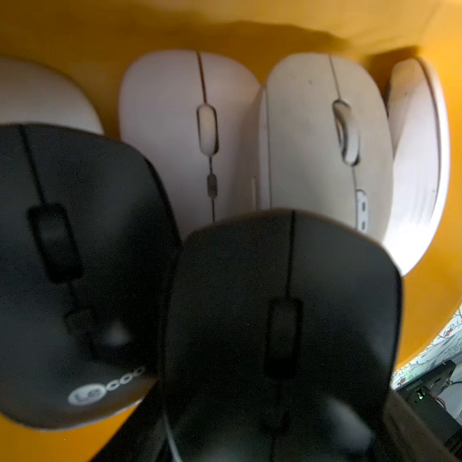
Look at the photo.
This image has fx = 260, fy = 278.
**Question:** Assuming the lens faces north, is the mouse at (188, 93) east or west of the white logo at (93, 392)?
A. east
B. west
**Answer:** A.

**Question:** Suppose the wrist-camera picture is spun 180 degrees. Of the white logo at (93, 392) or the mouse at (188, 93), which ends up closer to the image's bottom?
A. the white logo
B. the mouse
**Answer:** B.

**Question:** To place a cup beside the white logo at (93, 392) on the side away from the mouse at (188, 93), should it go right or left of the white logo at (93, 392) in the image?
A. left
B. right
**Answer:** A.

